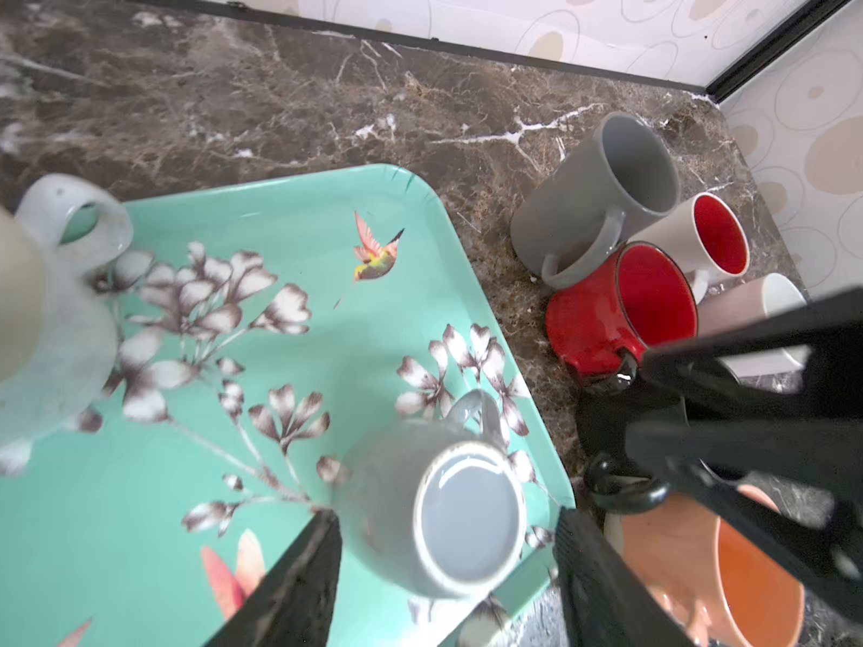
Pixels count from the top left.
**To reach the tray at (x=84, y=549), does the white mug at (x=692, y=248) need to go left or right, judging by the image?
[1] left [2] right**
[1] left

**Which way does the tray at (x=84, y=549) have to go in the picture to reach the white mug at (x=692, y=248)? Up or down?
[1] up [2] down**
[1] up

**Is the white mug at (x=692, y=248) closer to the camera or farther from it than the tray at (x=84, y=549)?
[1] closer [2] farther**
[2] farther

